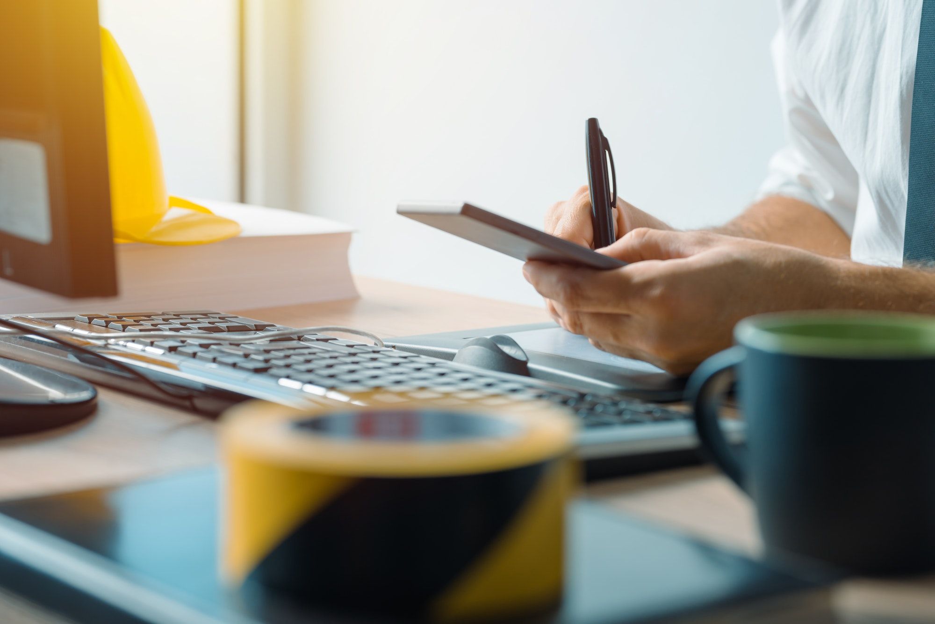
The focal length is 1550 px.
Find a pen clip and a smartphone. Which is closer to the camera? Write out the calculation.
Pen clip: pixel (611, 170), depth ≈ 107.0 cm
Smartphone: pixel (503, 233), depth ≈ 87.0 cm
Compare the depths: 87.0 < 107.0
Answer: smartphone
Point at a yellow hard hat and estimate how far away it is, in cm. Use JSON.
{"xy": [144, 169], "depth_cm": 118.3}
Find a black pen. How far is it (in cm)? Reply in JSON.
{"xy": [600, 185], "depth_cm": 107.2}
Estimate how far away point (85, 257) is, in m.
0.757
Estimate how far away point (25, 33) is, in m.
0.767
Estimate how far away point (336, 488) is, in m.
0.568
